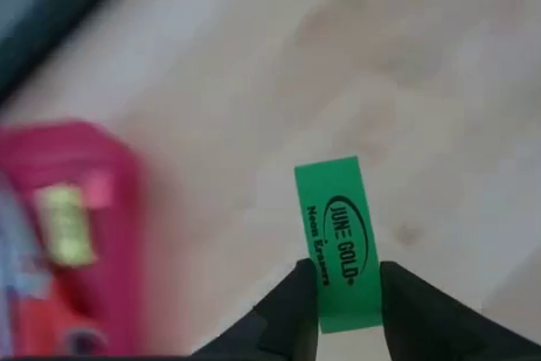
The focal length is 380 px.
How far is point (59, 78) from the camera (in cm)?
25.2
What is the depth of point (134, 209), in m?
0.228
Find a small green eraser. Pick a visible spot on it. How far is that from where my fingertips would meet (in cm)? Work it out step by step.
Where the fingertips would meet: pixel (351, 280), depth ≈ 11.0 cm
Small green eraser: pixel (340, 238), depth ≈ 10.2 cm
Ahead = object depth − fingertip depth = 10.2 − 11.0 = -0.8 cm
Right of the fingertips ≈ -0.3 cm
Down from the fingertips ≈ -1.2 cm
Distance = √(ahead² + right² + down²) = √((-0.8)² + (-0.3)² + (-1.2)²) = 1.5 cm
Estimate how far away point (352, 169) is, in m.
0.105
